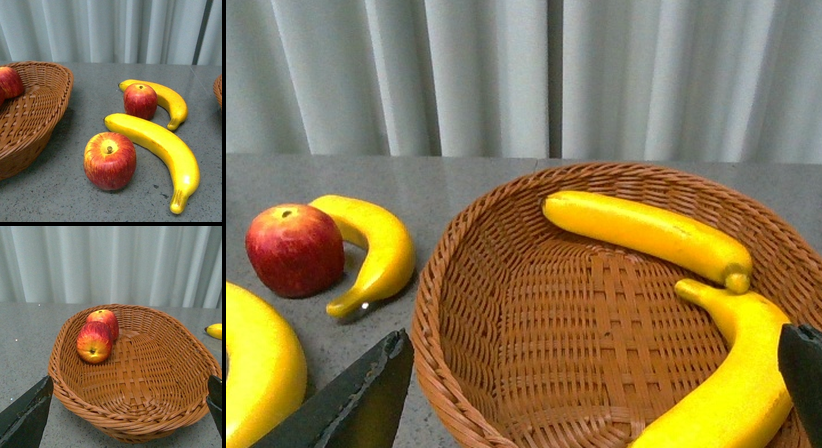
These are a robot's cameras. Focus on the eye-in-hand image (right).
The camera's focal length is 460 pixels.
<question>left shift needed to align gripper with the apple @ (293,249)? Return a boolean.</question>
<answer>True</answer>
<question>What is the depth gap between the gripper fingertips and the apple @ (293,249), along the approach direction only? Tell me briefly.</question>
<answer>Approximately 214 mm.</answer>
